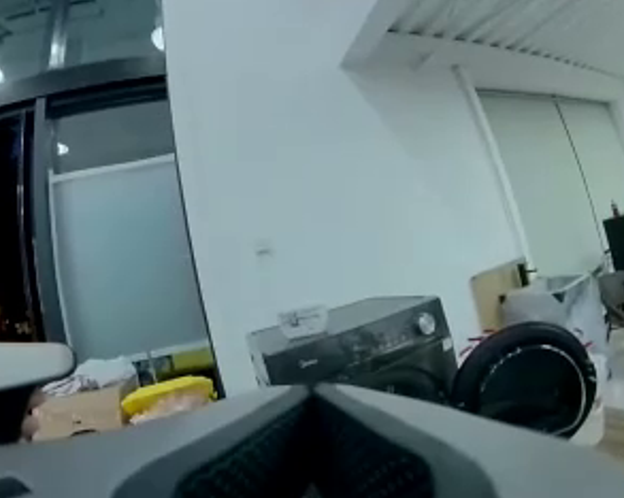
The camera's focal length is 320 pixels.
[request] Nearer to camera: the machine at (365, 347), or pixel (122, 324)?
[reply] machine at (365, 347)
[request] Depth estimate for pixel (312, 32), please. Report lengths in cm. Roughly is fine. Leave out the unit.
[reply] 201
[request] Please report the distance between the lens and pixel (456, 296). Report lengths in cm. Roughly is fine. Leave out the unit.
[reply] 205
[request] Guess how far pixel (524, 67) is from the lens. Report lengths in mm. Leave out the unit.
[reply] 2644
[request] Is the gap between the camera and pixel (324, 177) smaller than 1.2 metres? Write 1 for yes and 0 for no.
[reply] 0
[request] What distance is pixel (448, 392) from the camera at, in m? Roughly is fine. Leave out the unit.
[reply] 0.97
